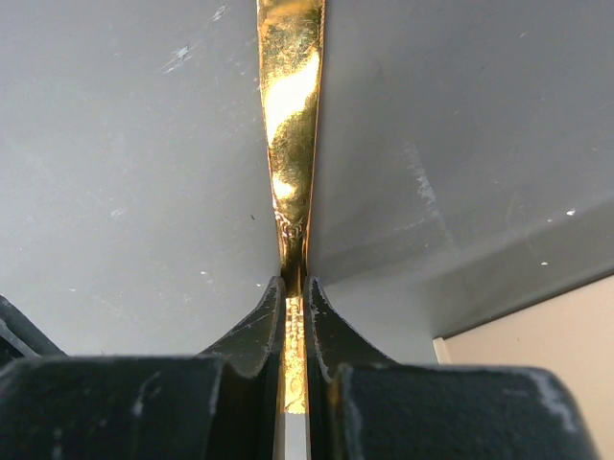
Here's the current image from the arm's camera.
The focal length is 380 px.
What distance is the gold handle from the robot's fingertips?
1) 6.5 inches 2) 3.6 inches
2
